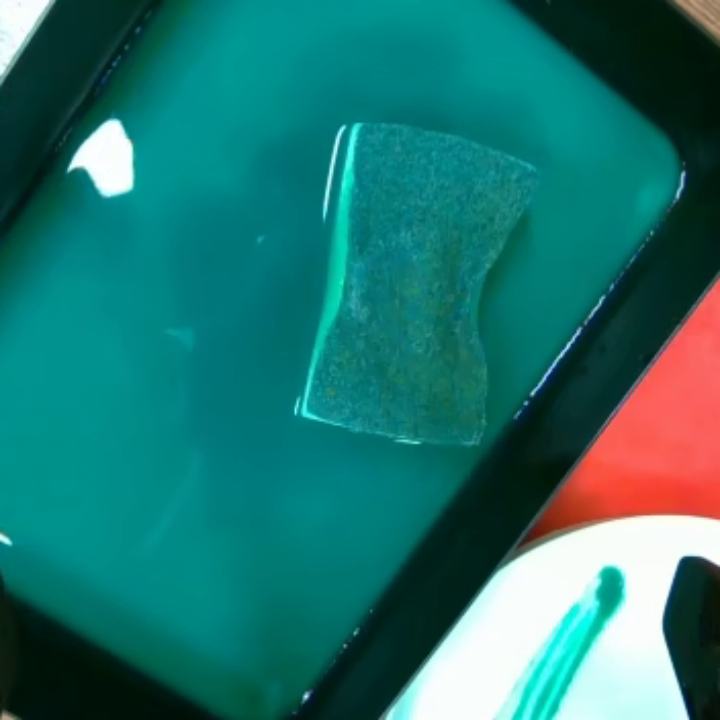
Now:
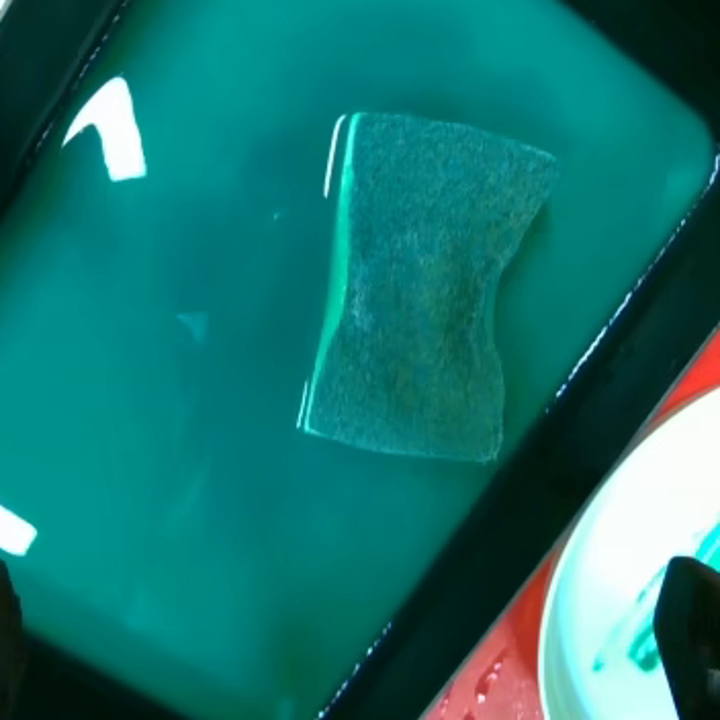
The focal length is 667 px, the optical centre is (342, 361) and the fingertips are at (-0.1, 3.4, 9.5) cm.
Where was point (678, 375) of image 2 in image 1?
[644, 367]
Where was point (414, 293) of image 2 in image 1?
[407, 287]
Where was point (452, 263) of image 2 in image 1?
[442, 260]
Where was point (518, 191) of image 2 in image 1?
[503, 197]
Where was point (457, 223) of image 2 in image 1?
[447, 225]
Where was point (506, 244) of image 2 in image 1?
[491, 246]
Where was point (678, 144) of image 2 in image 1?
[647, 161]
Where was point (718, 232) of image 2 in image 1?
[682, 241]
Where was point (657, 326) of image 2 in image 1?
[627, 326]
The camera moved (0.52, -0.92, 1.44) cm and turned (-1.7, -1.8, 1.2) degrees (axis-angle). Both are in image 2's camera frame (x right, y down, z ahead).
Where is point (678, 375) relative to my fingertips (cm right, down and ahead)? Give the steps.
Same point in image 1: (644, 367)
Lens distortion: small
With the camera's turn undone = (644, 367) rotated by (1.7, 1.8, -1.2) degrees = (670, 341)
Disparity in y = 341 - 375 = -34 px
Pixels from centre = 341 - 361 = -20 px
Depth = (focal length · move down - pixels from centre · move ahead) / disparity = (667 · (-0.92) - (-20) · 1.44) / (-34) = (-613.64 - (-28.8)) / (-34) = -584.84 / (-34) = 17.2 cm
Right of the camera = (x - centre x) · depth / focal length = (678 - 342) · 17.2 / 667 = 8.7 cm
Down from the camera = (y - centre y) · depth / focal length = (375 - 361) · 17.2 / 667 = 0.4 cm
Offset = (right, down, depth) - fingertips = (8.7, 0.4, 17.2) - (-0.1, 3.4, 9.5) = (8.8, -3.0, 7.7) cm
Would the fingertips close on that exact spot? no
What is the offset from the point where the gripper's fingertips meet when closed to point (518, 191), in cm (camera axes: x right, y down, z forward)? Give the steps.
Same point in image 1: (503, 197)
Lens distortion: small
With the camera's turn undone = (503, 197) rotated by (1.7, 1.8, -1.2) degrees = (523, 171)
Disparity in y = 171 - 191 = -20 px
Pixels from centre = 171 - 361 = -190 px
Depth = (focal length · move down - pixels from centre · move ahead) / disparity = (667 · (-0.92) - (-190) · 1.44) / (-20) = (-613.64 - (-273.6)) / (-20) = -340.04 / (-20) = 17.0 cm
Right of the camera = (x - centre x) · depth / focal length = (518 - 342) · 17.0 / 667 = 4.5 cm
Down from the camera = (y - centre y) · depth / focal length = (191 - 361) · 17.0 / 667 = -4.3 cm
Offset = (right, down, depth) - fingertips = (4.5, -4.3, 17.0) - (-0.1, 3.4, 9.5) = (4.6, -7.7, 7.5) cm
Would the fingertips close on that exact spot? no
